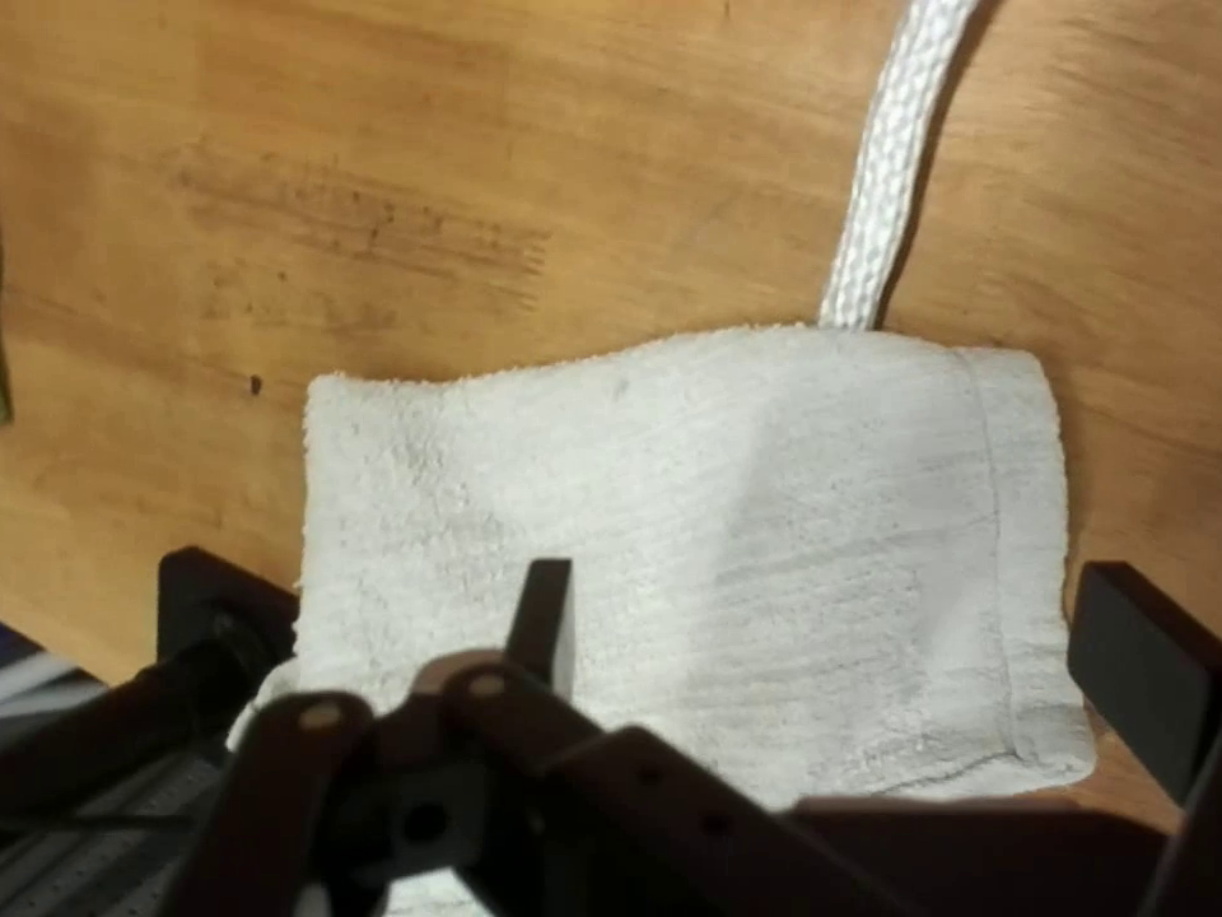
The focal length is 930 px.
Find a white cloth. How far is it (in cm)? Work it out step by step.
Location: (660, 485)
Endpoints: (301, 594), (1067, 550)
Size in the image = sqrt((1067 - 301)^2 + (594 - 550)^2) = 767 px
Actual size ≈ 20.3 cm
Distance = focal length * actual size / size in the image = 930 * 20.3 / 767 = 24.6 cm
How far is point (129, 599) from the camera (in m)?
0.367
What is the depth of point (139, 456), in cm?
34.4
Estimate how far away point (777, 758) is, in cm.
22.9
